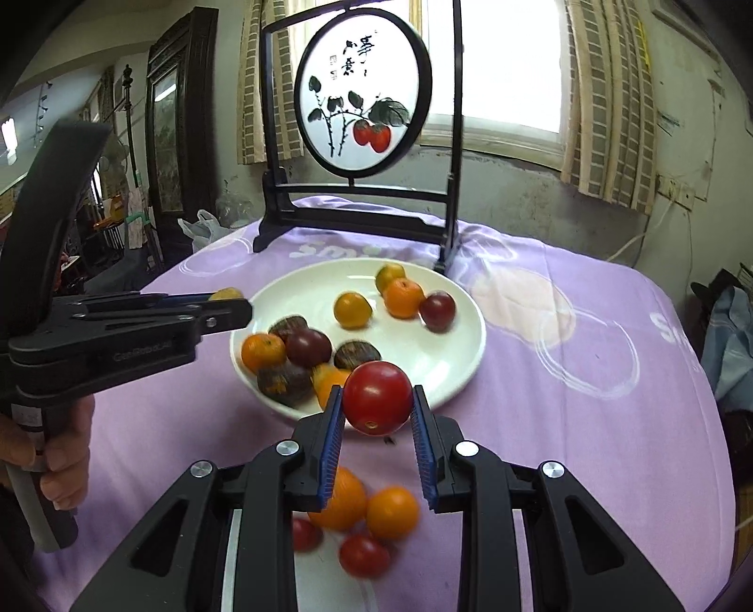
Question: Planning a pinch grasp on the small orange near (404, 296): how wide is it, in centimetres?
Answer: 4.2 cm

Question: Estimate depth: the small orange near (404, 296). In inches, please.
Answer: 12.2 in

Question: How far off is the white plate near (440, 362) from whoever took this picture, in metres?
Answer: 0.270 m

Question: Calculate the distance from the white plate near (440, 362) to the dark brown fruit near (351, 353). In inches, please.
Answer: 3.4 in

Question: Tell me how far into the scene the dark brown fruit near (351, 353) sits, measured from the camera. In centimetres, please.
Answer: 24.8 cm

